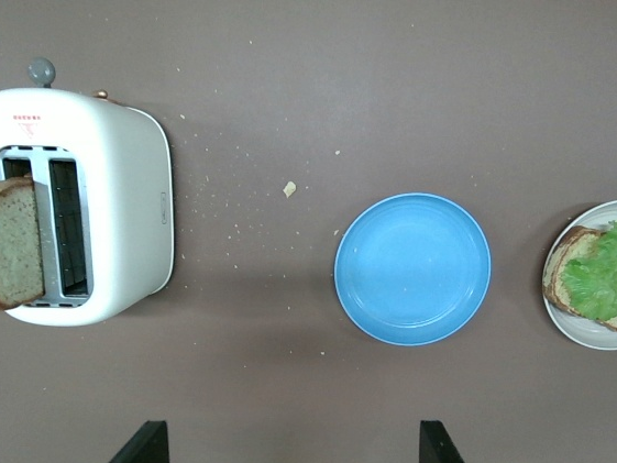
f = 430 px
**Does a rightward nudge carry the slice at (x=4, y=261) toward the centre or away from the centre of the image?**
Toward the centre

**In a left-right flipped copy of this image, is the slice at (x=4, y=261) to the right or left of the gripper?**
Right

**Would the blue plate at (x=412, y=257) survive a crop that discards the left half of the image?**
Yes

